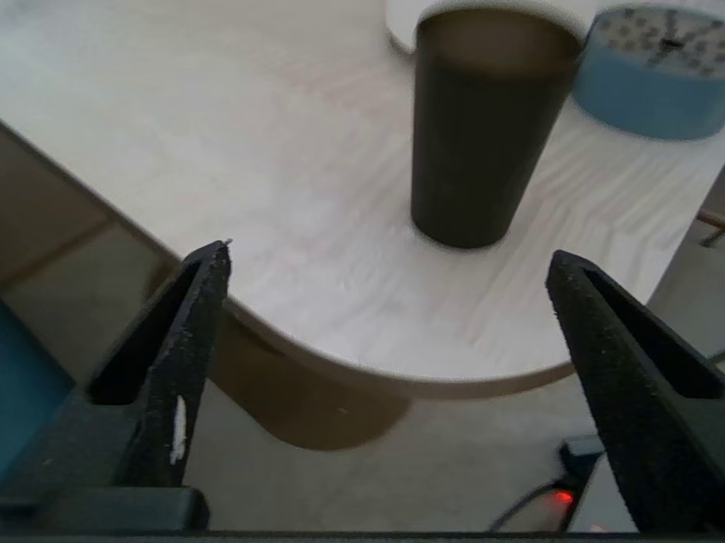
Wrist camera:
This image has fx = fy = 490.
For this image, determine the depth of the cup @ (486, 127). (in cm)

Depth: 23.0 centimetres.

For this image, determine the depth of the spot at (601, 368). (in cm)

Depth: 10.3 centimetres.

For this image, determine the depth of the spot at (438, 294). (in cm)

Depth: 27.8 centimetres.

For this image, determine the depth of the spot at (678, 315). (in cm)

Depth: 123.7 centimetres.

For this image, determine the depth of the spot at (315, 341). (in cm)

Depth: 25.3 centimetres.

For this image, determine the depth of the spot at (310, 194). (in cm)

Depth: 34.5 centimetres.

